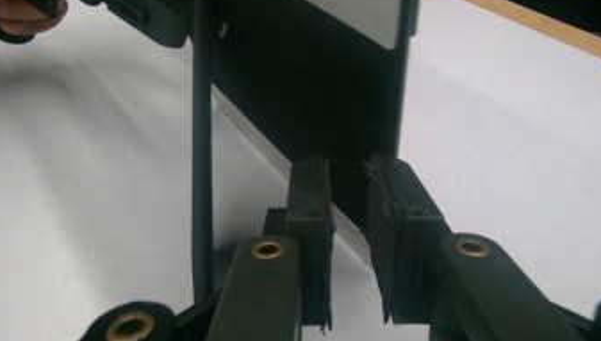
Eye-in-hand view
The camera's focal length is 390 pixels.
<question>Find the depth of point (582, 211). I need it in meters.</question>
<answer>Approx. 0.214 m</answer>
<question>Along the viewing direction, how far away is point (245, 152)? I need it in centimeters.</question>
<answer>Approx. 23.8 cm</answer>
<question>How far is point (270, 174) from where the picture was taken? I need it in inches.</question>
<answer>Approx. 8.9 in</answer>
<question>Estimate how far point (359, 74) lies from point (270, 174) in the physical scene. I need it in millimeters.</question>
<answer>Approx. 119 mm</answer>
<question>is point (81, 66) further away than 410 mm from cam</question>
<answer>No</answer>
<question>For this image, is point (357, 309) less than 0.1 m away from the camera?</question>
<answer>No</answer>
